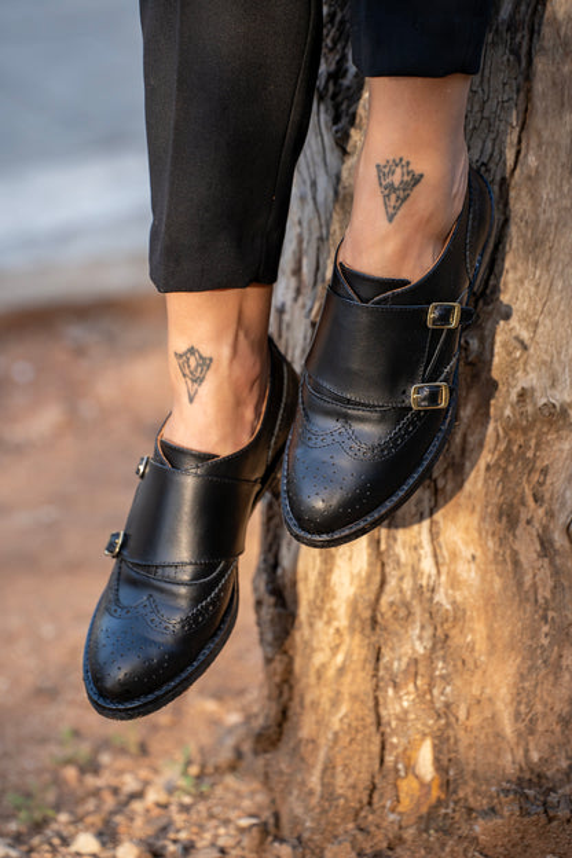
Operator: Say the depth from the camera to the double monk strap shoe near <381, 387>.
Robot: The depth is 69.0 centimeters.
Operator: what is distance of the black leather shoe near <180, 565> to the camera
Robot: Maybe 72.9 centimeters.
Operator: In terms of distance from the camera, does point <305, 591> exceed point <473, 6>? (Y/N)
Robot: Y
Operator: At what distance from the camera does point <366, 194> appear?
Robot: Close to 69.2 centimeters.
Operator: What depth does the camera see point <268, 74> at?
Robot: The depth is 68.2 centimeters.
